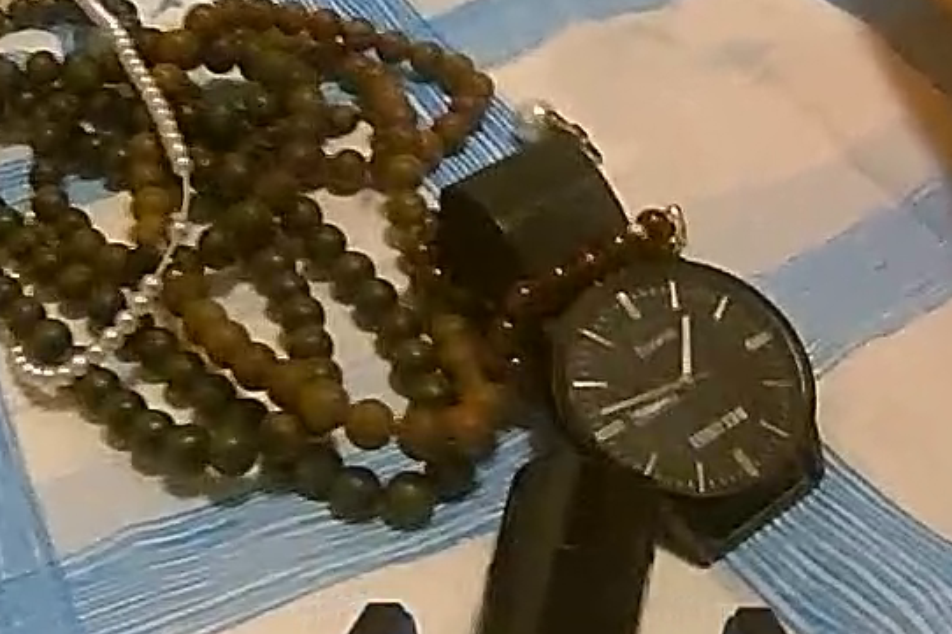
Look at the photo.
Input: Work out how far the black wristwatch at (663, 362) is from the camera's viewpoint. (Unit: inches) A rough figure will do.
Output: The estimated depth of the black wristwatch at (663, 362) from the camera is 8 in.
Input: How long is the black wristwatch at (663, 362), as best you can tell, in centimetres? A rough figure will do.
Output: Measured end to end, the black wristwatch at (663, 362) is approximately 7 cm.
